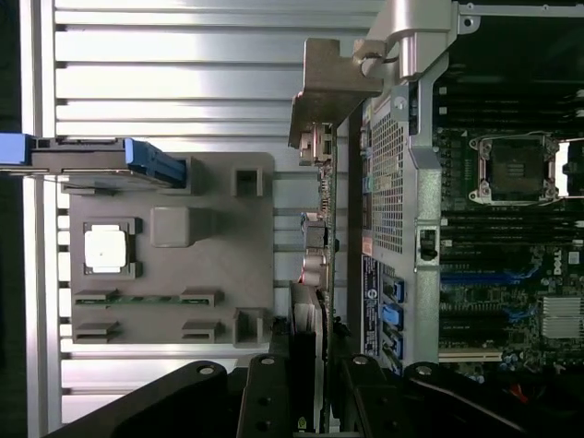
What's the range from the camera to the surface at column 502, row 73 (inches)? 14.2
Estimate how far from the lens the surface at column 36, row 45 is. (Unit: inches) 15.3
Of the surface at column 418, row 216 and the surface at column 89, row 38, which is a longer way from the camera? surface at column 89, row 38
